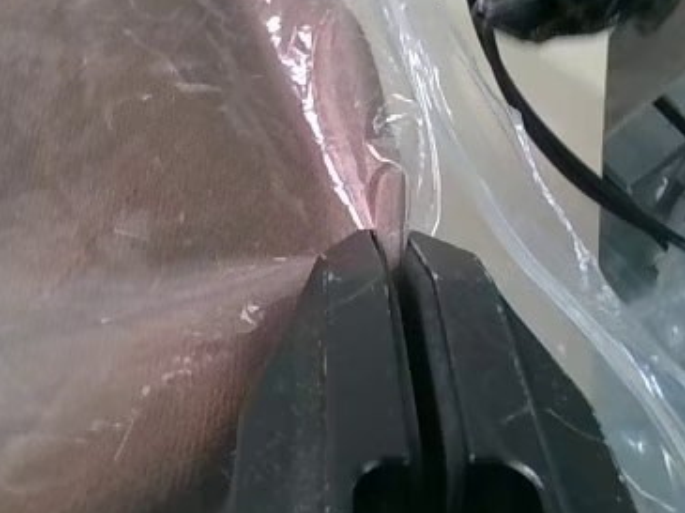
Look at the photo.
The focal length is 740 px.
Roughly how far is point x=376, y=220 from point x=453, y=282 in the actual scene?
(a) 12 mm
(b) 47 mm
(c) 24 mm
c
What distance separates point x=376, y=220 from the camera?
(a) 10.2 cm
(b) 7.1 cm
a
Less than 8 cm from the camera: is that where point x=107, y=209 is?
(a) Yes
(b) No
b
